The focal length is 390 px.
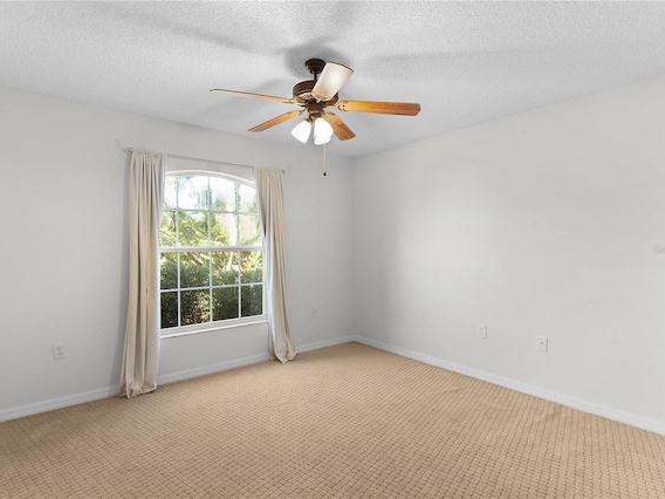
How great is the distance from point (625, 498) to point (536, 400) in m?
1.24

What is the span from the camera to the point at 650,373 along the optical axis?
2755mm

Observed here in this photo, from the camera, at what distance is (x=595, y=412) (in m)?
2.96

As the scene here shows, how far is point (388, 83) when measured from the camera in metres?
2.79

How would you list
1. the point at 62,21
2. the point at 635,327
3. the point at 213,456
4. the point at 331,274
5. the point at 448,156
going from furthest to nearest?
the point at 331,274
the point at 448,156
the point at 635,327
the point at 213,456
the point at 62,21

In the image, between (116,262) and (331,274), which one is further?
(331,274)

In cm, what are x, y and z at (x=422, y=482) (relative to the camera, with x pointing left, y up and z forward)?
(-48, -124, 210)

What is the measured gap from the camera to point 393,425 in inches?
108

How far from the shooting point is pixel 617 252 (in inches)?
114

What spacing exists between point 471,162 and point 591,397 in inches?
86.1

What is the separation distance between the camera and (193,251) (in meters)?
3.77

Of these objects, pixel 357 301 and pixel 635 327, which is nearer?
pixel 635 327

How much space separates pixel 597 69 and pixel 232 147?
3071 millimetres

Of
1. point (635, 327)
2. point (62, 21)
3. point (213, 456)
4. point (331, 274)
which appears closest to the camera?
point (62, 21)

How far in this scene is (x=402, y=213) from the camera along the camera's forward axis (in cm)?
446

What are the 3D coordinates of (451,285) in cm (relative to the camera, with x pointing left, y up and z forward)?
(-119, -36, 398)

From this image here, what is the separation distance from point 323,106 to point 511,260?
7.11 ft

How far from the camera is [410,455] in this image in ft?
7.75

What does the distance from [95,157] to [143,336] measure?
1536mm

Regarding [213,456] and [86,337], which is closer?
[213,456]

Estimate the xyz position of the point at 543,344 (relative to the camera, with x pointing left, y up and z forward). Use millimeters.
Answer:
(-1737, -786, 3279)

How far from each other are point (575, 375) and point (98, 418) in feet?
11.8

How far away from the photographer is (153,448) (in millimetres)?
2410
